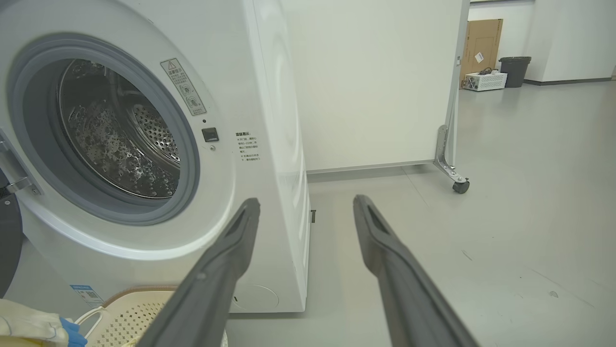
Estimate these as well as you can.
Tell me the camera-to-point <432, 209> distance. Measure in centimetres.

86.2 centimeters

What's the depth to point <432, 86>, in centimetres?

87.6 centimeters

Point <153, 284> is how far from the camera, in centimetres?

52.8 centimeters

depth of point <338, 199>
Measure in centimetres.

97.6 centimeters

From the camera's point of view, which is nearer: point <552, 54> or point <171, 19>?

point <171, 19>

